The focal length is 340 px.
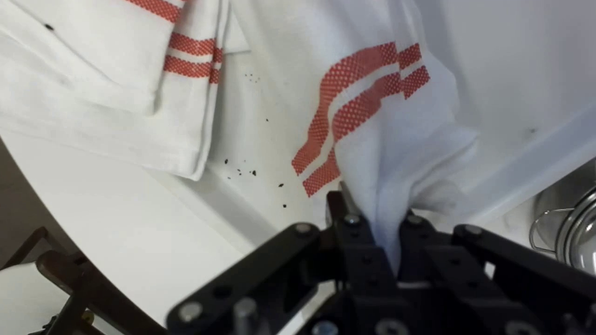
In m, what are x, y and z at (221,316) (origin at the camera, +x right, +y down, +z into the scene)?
(-0.018, 0.036, 0.082)

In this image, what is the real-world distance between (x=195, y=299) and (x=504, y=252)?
0.319 ft

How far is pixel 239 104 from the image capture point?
0.249 meters

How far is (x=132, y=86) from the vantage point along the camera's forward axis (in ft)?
0.697

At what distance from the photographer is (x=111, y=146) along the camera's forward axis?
8.92 inches

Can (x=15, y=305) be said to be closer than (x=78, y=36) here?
No

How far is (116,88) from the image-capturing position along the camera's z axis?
0.214 meters

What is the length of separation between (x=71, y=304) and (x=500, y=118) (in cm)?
79.0

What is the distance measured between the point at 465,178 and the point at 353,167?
146 millimetres

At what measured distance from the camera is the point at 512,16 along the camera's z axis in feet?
0.707

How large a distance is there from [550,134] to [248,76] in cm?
21.7

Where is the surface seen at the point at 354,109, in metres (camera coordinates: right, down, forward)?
(0.025, -0.027, 0.154)

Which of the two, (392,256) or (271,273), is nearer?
(271,273)

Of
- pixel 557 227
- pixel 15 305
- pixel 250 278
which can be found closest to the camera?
pixel 250 278

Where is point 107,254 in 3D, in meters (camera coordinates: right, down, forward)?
(-0.174, 0.079, 0.312)

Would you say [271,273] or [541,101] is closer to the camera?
[271,273]

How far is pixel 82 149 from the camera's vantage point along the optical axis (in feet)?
0.734

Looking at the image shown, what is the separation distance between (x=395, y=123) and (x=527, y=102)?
133 mm

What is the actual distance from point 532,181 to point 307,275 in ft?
0.603

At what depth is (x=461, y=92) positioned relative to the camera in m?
0.235

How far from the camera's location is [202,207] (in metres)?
0.252

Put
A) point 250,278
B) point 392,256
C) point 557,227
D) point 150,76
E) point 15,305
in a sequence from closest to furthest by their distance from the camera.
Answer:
point 250,278
point 392,256
point 150,76
point 557,227
point 15,305

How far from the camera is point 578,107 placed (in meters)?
0.235
